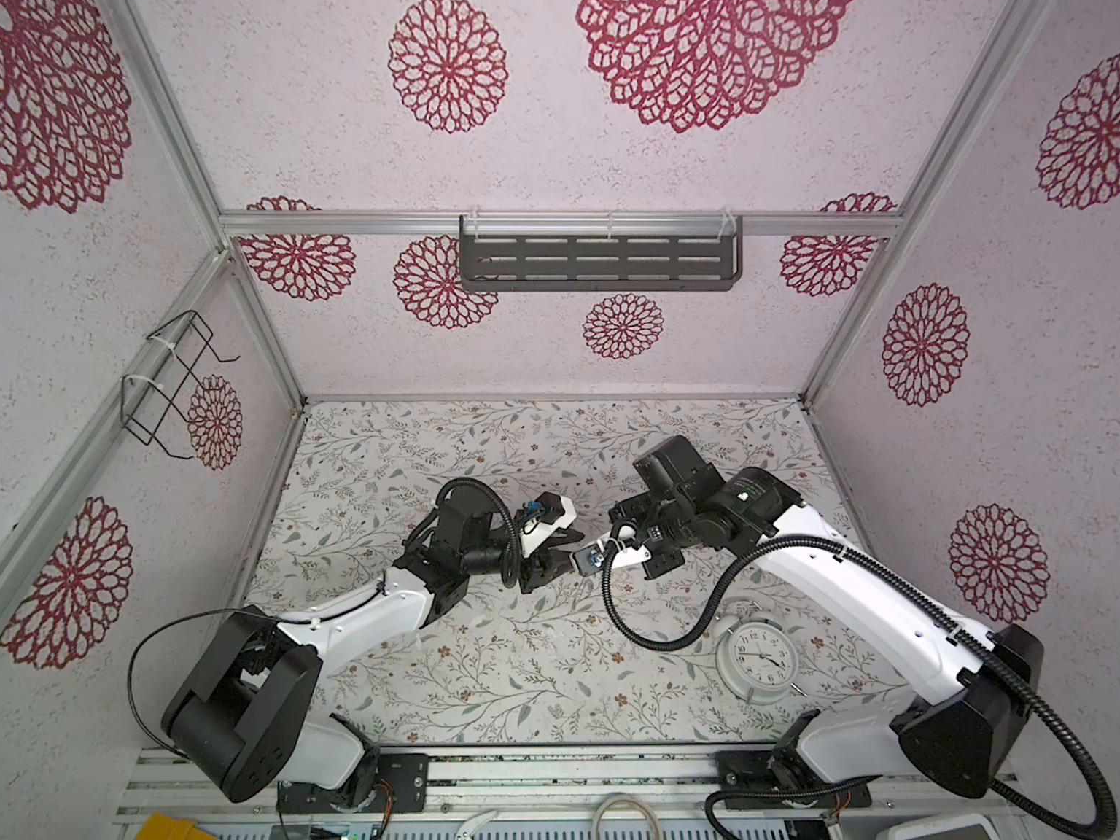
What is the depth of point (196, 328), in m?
0.852
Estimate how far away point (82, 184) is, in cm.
68.0
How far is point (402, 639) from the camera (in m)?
0.888
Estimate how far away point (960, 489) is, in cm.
86.1
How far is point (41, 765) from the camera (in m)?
0.625
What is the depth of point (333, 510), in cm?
104.6
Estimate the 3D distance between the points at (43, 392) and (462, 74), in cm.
68.7
